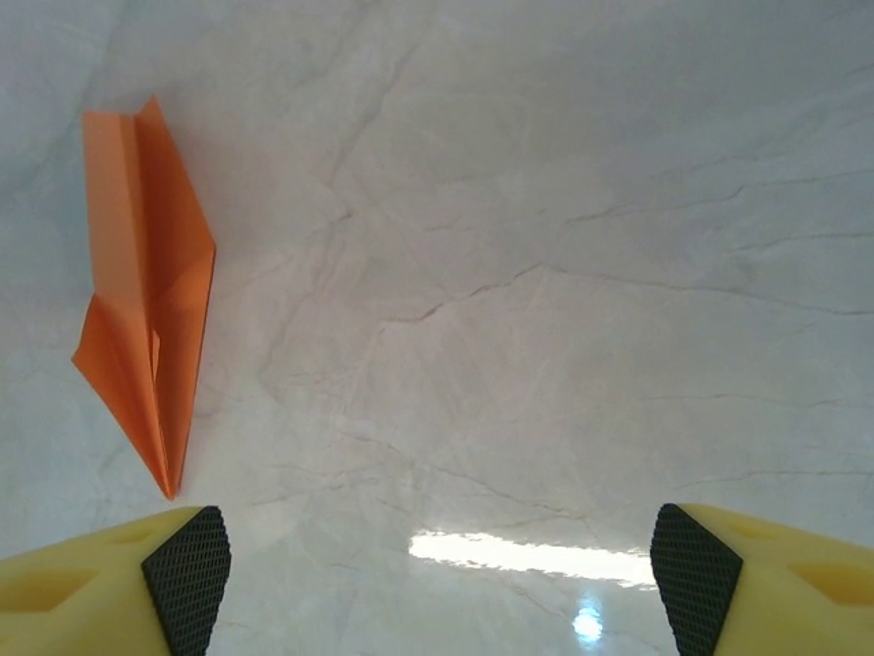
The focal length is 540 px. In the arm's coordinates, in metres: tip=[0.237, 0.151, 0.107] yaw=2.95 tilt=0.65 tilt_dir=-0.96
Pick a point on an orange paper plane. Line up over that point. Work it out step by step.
Orange paper plane: pixel (153, 246)
Spot straight below the gripper: (579, 427)
Error right in the image ~ -0.218 m
Error up in the image ~ 0.076 m
Image right, in the arm's axes = (cos(yaw), sin(yaw)) = (cos(2.95), sin(2.95)) = (-0.982, 0.190)
Image up, in the arm's axes = (-sin(yaw), cos(yaw)) = (-0.190, -0.982)
Move = error right * image right + error up * image up = -0.218 * (-0.982, 0.190) + 0.076 * (-0.190, -0.982) = (0.200, -0.116) m
Goal = tip + move = (0.237, 0.151) + (0.200, -0.116) = (0.437, 0.035) m
Distance to move = sqrt(0.200**2 + (-0.116)**2) = 0.231 m
Lined up before moving (within 0.02 m)? 0.231 >= 0.02, so no
